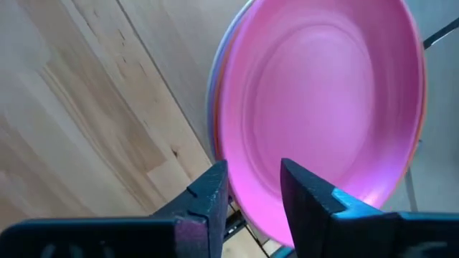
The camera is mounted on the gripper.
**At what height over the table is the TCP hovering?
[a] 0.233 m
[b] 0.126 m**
a

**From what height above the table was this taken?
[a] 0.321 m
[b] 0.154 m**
a

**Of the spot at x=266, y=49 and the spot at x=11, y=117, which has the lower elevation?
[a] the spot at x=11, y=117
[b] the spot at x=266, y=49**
a

